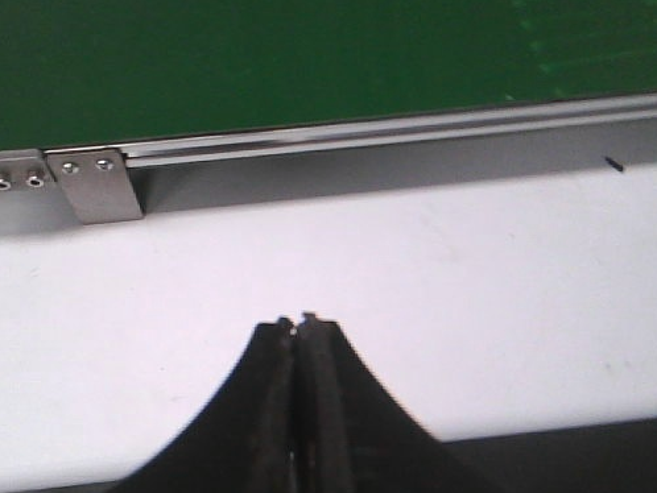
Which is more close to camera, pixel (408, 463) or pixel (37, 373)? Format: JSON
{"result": "pixel (408, 463)"}
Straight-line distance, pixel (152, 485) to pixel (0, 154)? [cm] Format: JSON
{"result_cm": 26.2}
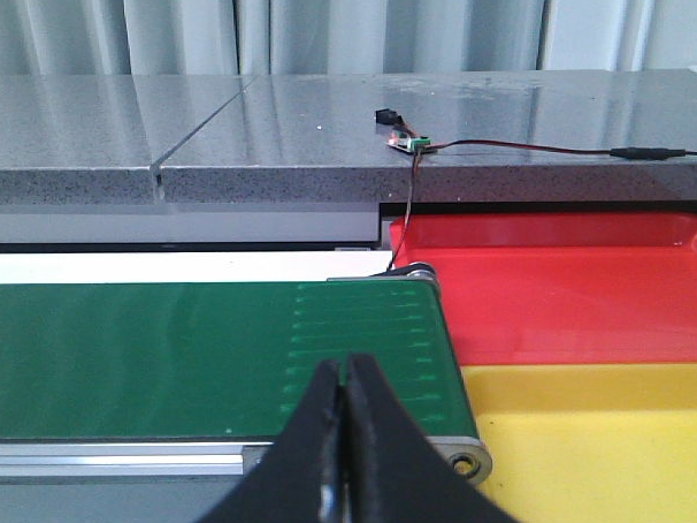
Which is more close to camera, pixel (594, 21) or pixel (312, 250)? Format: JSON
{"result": "pixel (312, 250)"}
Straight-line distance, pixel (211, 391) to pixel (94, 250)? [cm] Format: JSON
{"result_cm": 39.0}
